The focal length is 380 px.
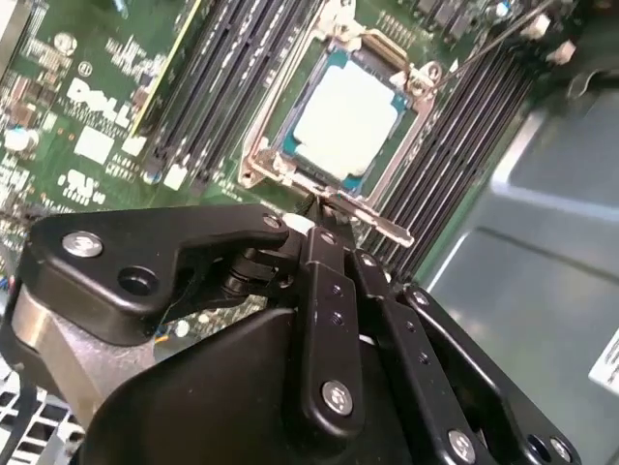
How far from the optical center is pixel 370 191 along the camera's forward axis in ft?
0.664

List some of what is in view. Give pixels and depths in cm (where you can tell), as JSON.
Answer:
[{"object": "cpu cover", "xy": [387, 145], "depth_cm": 19.8}, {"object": "thin metal lever rod", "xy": [494, 45]}]

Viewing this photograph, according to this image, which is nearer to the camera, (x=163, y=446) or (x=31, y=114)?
(x=163, y=446)

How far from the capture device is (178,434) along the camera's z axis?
0.053 metres

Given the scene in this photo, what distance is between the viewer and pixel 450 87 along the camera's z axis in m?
0.199

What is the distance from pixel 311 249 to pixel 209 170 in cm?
9.0

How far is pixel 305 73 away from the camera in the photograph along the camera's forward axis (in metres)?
0.180

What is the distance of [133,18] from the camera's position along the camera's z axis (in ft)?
0.531

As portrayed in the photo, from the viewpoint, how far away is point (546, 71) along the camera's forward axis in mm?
202

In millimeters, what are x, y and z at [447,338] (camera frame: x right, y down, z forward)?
(39, 30, 106)

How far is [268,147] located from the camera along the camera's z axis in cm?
18.4

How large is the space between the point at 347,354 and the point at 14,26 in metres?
0.178

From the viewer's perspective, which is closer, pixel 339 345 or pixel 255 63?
pixel 339 345

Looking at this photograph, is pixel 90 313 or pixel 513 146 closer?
pixel 90 313

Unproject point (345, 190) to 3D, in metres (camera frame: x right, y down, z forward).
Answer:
(0.019, -0.021, 0.196)

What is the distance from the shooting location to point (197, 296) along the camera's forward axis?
10.0 centimetres

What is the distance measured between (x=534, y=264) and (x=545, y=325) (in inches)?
1.14

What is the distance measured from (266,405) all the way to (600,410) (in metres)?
0.119
